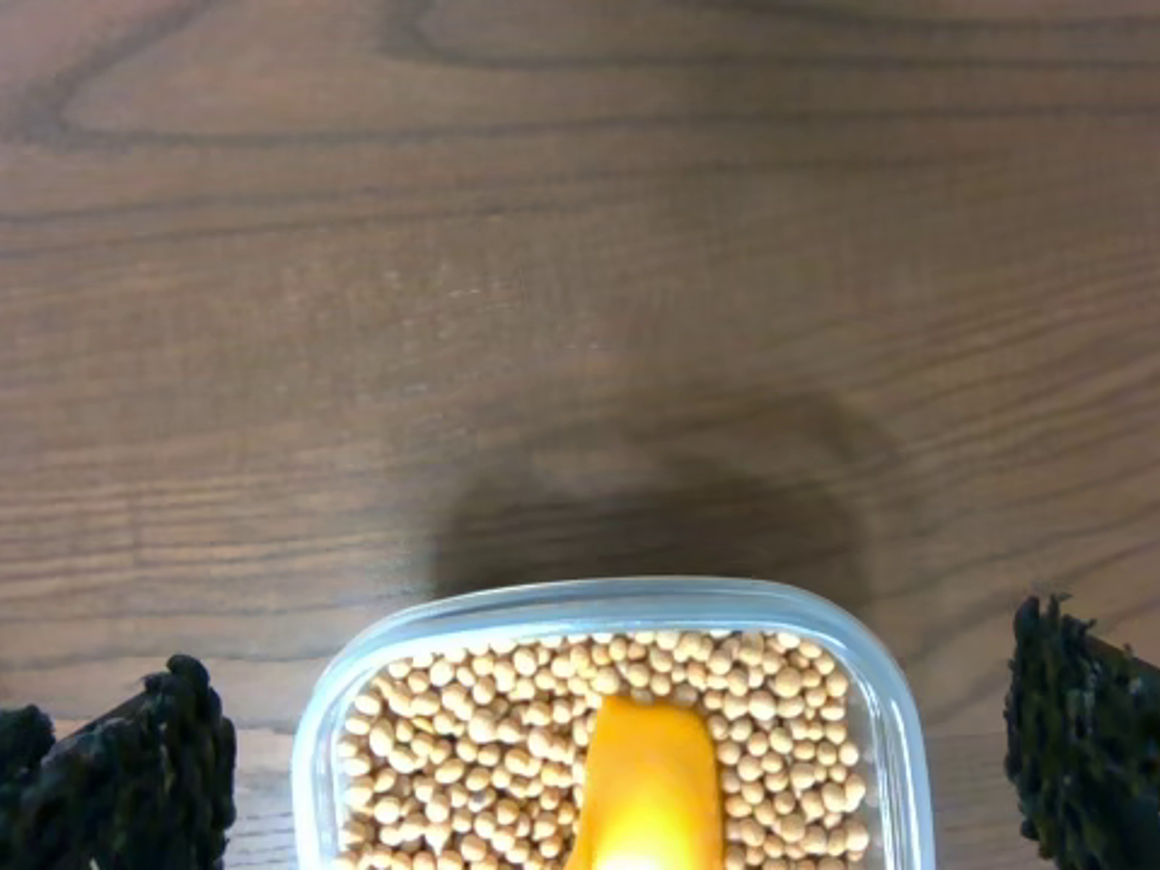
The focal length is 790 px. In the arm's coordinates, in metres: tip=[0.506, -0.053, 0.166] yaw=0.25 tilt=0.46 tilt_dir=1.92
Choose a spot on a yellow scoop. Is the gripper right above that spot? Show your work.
Yellow scoop: pixel (653, 793)
Where the gripper would land: (611, 578)
Gap right in the picture ≈ 0.011 m
Gap up in the picture ≈ -0.050 m
Picture right, in the arm's axes = (cos(yaw), sin(yaw)) = (cos(0.25), sin(0.25)) = (0.969, 0.247)
Picture up, in the arm's axes = (-sin(yaw), cos(yaw)) = (-0.247, 0.969)
Move = gap right × picture right + gap up × picture up = 0.011 × (0.969, 0.247) + (-0.050) × (-0.247, 0.969) = (0.023, -0.046) m
Goal = tip + move = (0.506, -0.053) + (0.023, -0.046) = (0.529, -0.099) m
Length of the move = √(0.023² + (-0.046)²) = 0.051 m
Lined up (within 0.02 m)? 0.051 ≥ 0.02, so no
